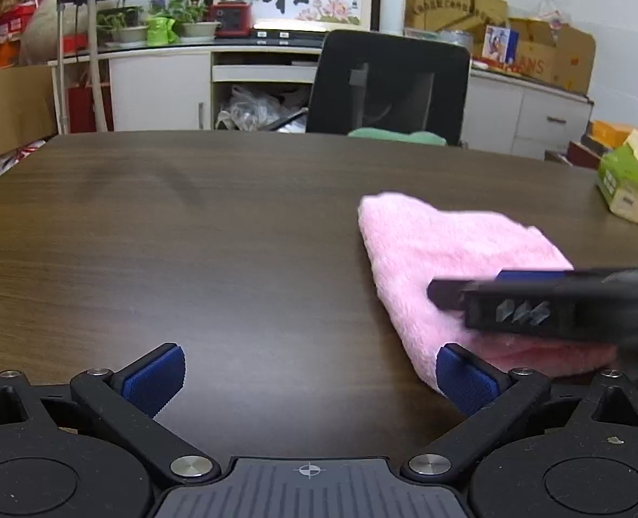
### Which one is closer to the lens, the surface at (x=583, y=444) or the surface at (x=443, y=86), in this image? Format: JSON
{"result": "surface at (x=583, y=444)"}

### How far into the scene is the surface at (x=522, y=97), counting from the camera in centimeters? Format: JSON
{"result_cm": 145.9}

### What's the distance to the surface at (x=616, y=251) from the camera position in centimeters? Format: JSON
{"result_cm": 35.3}

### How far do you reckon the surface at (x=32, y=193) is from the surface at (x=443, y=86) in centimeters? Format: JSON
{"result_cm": 100.6}

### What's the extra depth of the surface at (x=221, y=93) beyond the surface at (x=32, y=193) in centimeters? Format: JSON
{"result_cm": 111.2}

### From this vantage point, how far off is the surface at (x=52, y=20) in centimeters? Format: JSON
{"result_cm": 121.7}

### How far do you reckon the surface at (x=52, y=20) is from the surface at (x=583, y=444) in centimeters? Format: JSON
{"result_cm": 196.3}

